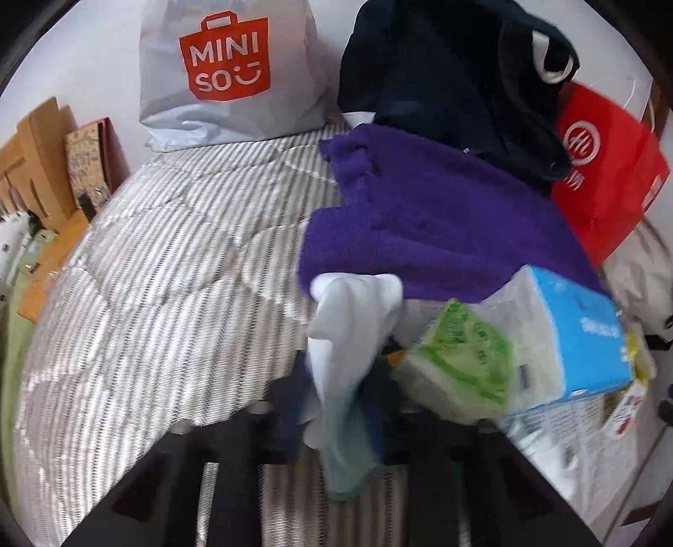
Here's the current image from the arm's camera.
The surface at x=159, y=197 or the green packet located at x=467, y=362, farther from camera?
The surface at x=159, y=197

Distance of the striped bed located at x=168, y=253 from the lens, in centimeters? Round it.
16 centimeters

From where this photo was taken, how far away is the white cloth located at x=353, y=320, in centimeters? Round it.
10 centimeters

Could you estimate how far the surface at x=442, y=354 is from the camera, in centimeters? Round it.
11 centimeters

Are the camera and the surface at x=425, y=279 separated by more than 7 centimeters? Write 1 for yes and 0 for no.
1

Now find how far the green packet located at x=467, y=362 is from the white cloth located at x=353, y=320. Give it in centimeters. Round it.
5 centimeters

